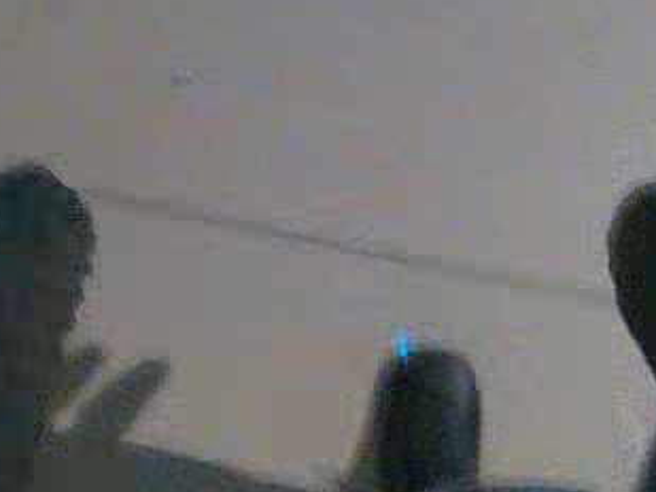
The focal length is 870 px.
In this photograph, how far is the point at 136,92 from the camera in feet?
2.055

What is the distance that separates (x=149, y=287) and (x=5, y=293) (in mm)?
556

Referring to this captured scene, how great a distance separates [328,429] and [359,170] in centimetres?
18.6

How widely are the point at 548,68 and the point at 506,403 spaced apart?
0.247m

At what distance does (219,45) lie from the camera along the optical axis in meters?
0.631

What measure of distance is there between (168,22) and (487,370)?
1.131 feet

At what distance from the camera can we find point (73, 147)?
62.3 cm

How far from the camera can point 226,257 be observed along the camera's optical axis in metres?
0.628

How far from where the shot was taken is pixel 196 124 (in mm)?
628

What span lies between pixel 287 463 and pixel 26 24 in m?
0.374

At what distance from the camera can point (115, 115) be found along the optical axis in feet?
2.051

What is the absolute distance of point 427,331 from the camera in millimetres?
633

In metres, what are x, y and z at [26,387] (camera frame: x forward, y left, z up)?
(0.086, 0.030, -0.014)

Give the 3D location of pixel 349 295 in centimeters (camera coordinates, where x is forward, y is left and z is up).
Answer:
(63.1, -1.5, -3.6)

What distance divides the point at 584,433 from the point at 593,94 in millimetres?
245

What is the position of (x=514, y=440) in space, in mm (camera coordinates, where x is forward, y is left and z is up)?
(633, -131, -136)

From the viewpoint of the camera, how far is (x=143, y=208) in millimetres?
625

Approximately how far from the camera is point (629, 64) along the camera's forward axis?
647mm
